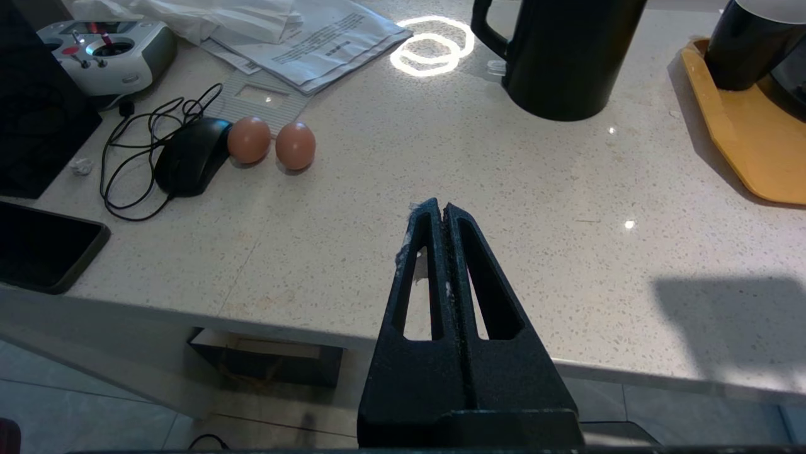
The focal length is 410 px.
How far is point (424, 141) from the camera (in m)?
0.496
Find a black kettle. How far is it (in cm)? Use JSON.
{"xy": [563, 52], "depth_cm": 45.2}
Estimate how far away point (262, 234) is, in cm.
42.3
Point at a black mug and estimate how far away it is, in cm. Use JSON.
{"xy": [759, 32], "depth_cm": 46.9}
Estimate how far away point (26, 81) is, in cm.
42.9
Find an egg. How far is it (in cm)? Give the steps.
Pixel: (295, 145)
Opposite edges: (295, 122), (295, 169)
Apparent size = 169 - 122 = 47 px
Actual size ≈ 5.4 cm
Distance from the camera = focal length · actual size / apparent size = 410 · 5.4 / 47 = 47.1 cm
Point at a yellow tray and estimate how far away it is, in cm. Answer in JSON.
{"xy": [757, 133], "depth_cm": 49.1}
